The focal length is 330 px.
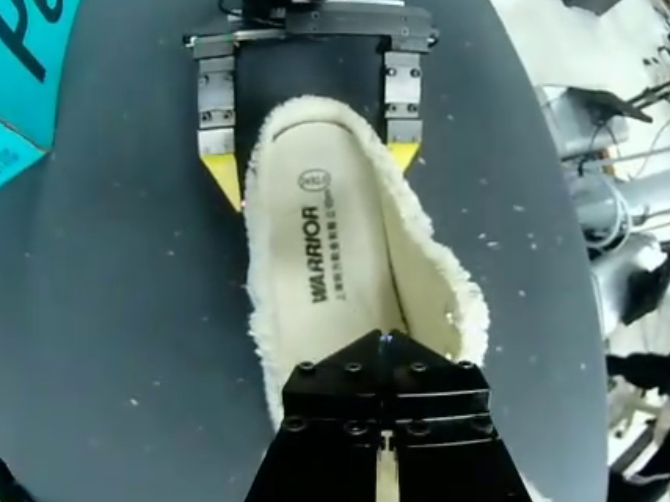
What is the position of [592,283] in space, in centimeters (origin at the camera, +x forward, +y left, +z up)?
(23.6, -23.2, -3.7)

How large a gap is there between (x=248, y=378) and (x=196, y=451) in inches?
2.80

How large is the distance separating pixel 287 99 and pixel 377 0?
0.092 metres

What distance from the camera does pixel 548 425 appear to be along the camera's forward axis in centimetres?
21.9

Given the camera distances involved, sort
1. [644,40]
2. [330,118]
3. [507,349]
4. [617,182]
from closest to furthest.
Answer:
[330,118], [507,349], [617,182], [644,40]

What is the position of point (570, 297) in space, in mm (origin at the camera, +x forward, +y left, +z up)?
(230, -198, -46)

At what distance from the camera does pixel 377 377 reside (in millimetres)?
83

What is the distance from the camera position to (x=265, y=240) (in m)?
0.155

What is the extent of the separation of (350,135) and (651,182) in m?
0.942

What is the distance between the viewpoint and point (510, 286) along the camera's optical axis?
220mm

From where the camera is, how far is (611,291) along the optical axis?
0.728 metres

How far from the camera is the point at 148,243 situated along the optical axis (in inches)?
7.31

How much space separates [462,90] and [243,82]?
0.167 meters

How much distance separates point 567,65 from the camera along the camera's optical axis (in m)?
1.176

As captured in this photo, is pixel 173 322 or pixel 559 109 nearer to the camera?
pixel 173 322

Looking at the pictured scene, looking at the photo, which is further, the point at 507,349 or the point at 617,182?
the point at 617,182

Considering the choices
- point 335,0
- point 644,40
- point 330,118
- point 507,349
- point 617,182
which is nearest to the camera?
point 335,0

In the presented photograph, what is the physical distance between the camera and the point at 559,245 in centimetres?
23.2

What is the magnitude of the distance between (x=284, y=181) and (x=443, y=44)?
7.29 inches

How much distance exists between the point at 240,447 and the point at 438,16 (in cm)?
37.2

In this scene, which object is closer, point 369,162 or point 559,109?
point 369,162

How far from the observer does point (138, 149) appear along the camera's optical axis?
18.6 centimetres

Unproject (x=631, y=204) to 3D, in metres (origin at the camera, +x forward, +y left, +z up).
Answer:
(0.665, -0.845, 0.110)
